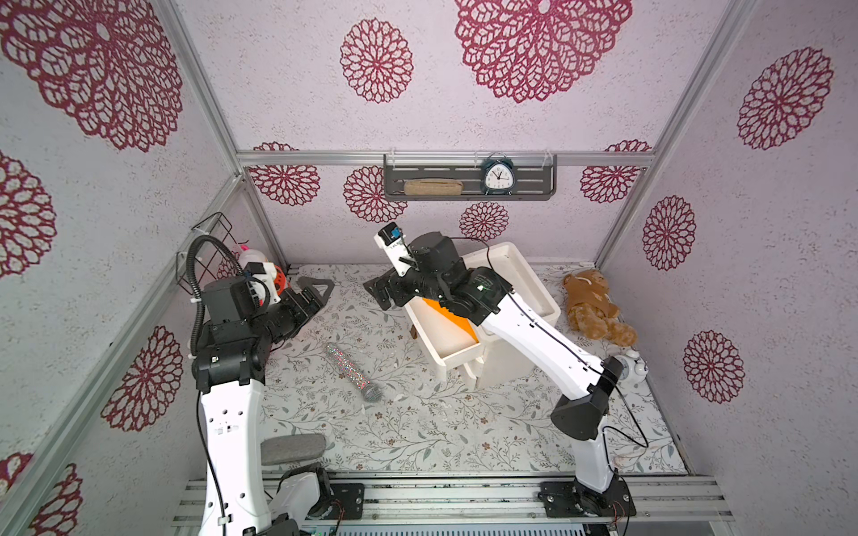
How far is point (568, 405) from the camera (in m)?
0.510
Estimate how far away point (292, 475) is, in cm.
64.8
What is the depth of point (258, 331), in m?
0.546
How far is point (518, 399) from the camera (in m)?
0.913
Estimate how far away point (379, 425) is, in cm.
86.8
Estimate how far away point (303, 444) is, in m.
0.807
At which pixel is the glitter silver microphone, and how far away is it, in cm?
(372, 393), 87.5 cm
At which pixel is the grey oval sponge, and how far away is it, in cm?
(291, 448), 79.1 cm
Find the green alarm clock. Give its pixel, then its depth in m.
(498, 173), 0.916 m
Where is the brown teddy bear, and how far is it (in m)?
(591, 313), 0.976 m
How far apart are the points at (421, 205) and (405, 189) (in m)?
0.183
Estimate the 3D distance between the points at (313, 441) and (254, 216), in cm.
71.9
